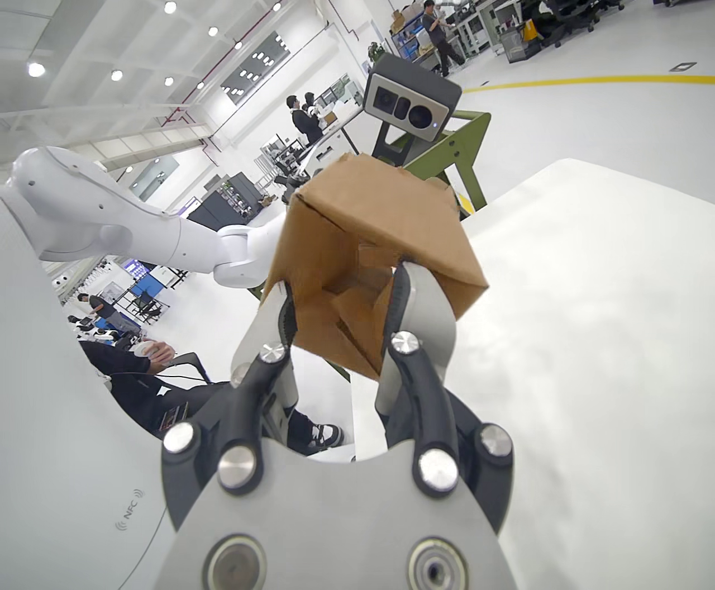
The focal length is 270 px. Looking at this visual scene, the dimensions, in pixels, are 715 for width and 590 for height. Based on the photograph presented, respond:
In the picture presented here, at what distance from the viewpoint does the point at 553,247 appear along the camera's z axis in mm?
414

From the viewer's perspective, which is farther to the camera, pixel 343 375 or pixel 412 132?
pixel 343 375

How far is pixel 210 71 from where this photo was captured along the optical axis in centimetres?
534.9

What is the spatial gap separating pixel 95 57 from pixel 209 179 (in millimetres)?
2480

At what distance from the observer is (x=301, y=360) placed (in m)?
1.732

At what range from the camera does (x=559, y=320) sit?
33.9 centimetres

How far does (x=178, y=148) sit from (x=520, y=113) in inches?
237.87

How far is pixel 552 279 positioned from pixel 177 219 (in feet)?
1.917

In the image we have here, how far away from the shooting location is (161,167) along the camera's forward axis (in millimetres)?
5426

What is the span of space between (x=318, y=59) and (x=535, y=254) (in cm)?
685.5

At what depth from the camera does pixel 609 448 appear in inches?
9.16

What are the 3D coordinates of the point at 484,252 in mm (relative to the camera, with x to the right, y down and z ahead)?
(277, -76, 507)

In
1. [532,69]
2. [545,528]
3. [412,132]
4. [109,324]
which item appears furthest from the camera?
[109,324]

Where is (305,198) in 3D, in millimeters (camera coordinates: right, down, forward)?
(-15, -38, 110)

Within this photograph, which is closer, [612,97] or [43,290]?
[43,290]

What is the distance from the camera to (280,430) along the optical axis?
0.272 ft

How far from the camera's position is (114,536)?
9.25 inches

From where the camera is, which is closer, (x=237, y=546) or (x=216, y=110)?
(x=237, y=546)

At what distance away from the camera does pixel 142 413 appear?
900 mm

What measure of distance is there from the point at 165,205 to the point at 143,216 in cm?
651.5

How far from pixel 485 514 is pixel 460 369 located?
37.5cm

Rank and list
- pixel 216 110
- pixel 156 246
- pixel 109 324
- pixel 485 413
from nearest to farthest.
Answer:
pixel 485 413 → pixel 156 246 → pixel 109 324 → pixel 216 110

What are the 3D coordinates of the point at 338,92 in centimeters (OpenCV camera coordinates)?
(-5.9, -416.7, 541.5)
